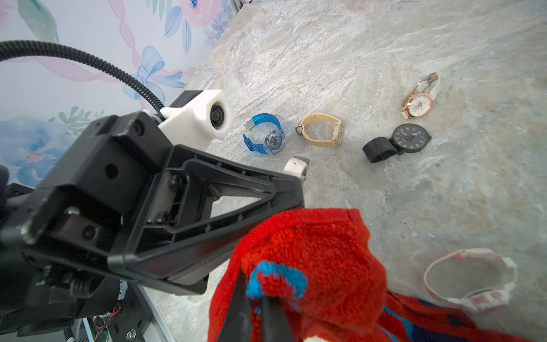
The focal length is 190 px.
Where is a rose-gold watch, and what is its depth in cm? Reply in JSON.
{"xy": [419, 99], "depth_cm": 26.2}
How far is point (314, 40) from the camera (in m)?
0.421
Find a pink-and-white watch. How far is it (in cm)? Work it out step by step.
Location: (470, 278)
Endpoints: (460, 309), (480, 248)
Span in pixels = √((480 − 460)² + (309 − 248)²) = 64 px
Real span ≈ 5.9 cm
Depth = focal length × real span / span in pixels = 190 × 5.9 / 64 = 17.5 cm
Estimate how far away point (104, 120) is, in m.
0.096
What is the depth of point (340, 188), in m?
0.274
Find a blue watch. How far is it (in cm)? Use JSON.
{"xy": [268, 140], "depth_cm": 31.4}
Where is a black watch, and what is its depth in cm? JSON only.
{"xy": [400, 142], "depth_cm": 25.8}
